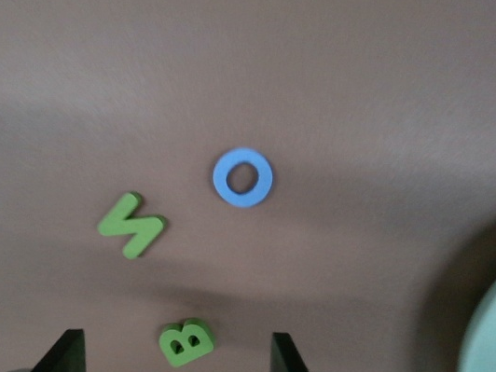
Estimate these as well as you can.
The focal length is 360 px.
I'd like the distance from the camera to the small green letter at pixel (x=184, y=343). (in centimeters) 22.5 centimeters
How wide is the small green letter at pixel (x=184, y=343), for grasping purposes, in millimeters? 33 millimeters
